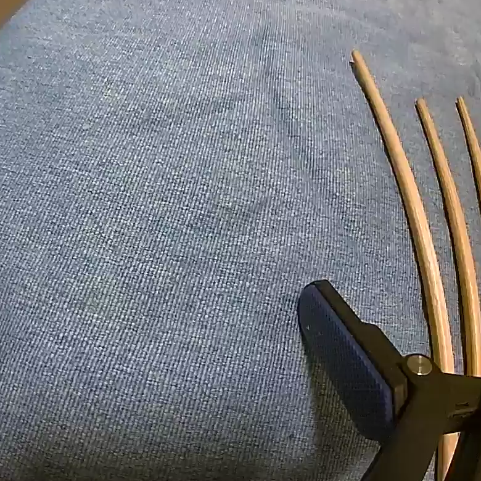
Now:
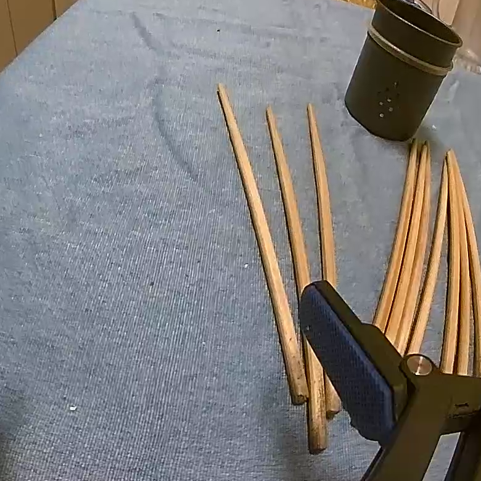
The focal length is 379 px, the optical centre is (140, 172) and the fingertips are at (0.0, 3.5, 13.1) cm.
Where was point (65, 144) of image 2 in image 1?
[131, 146]
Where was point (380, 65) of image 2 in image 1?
out of view
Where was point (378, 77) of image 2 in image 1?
out of view
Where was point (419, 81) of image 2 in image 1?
out of view
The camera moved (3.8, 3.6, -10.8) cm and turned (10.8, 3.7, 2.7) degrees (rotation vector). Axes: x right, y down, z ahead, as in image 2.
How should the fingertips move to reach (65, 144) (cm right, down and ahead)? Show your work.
In image 1: (131, 146)
Lens distortion: small
With the camera's turn undone = (131, 146) rotated by (-10.8, -3.7, -2.7) degrees = (107, 219)
Shift in y = 219 - 144 = 75 px
Pixels from centre = 219 - 172 = 47 px
Depth = (focal length * move down - pixels from centre * move ahead) / shift = (379 * 3.6 - 47 * (-10.8)) / 75 = (1364.4 - (-507.6)) / 75 = 1872 / 75 = 25.0 cm
Right of the camera ~ -5.1 cm
Down from the camera ~ -1.9 cm
From the fingertips = (right, down, depth) - fingertips = (-5.1, -1.9, 25.0) - (0.0, 3.5, 13.1) = (-5.1, -5.4, 11.9) cm
If I closed now, would that point be between the fingertips? no
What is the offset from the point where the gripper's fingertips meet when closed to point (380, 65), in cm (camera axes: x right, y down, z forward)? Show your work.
In image 1: out of view, so can't triangulate
Depth by eye ~ 24.3 cm
Right of the camera ~ 18.6 cm
Down from the camera ~ -8.4 cm
From the fingertips = (right, down, depth) - fingertips = (18.6, -8.4, 24.3) - (0.0, 3.5, 13.1) = (18.6, -11.9, 11.2) cm
If I closed now, would that point be between the fingertips? no
